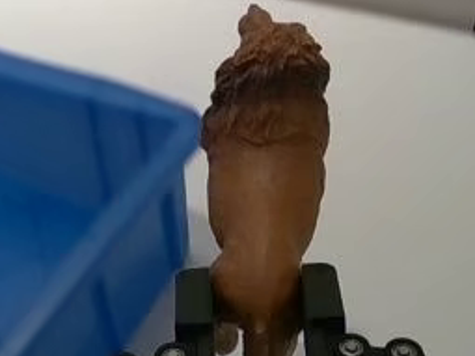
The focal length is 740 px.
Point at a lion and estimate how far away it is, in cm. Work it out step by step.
Position in the image: (265, 170)
Edges: (209, 223), (315, 223)
Size in the image = 315 - 209 = 106 px
Real size ≈ 2.4 cm
Depth = focal length · real size / size in the image = 740 · 2.4 / 106 = 16.8 cm
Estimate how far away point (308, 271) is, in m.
0.167
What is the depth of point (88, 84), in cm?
30.6
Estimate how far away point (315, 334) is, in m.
0.155
